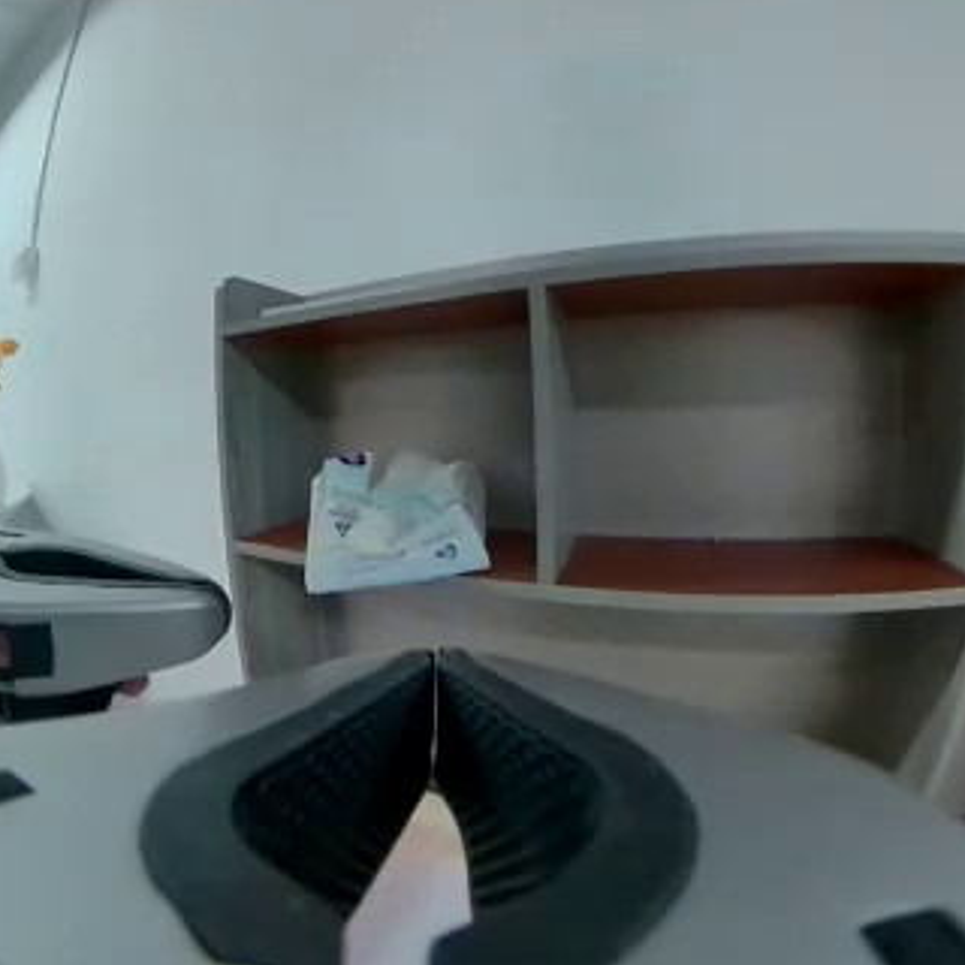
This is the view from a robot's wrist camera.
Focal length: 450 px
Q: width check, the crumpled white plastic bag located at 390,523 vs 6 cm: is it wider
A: yes
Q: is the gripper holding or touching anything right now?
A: No, the jaws look closed with nothing gripped between their tips.
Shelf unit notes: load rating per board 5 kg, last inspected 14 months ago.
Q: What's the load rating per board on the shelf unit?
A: 5 kg
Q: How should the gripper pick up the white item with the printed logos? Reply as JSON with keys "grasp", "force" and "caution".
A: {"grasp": "pinch a raised fold near the top", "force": "light", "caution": "it looks thin and crumpled, so lift slowly and avoid tearing it"}
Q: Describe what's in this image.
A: A wrist or hand-held gripper view with black ribbed jaws in front of a grey shelf unit with reddish-brown boards, where a crumpled white printed package sits in the left compartment against a pale wall, with part of another grey device at the left.
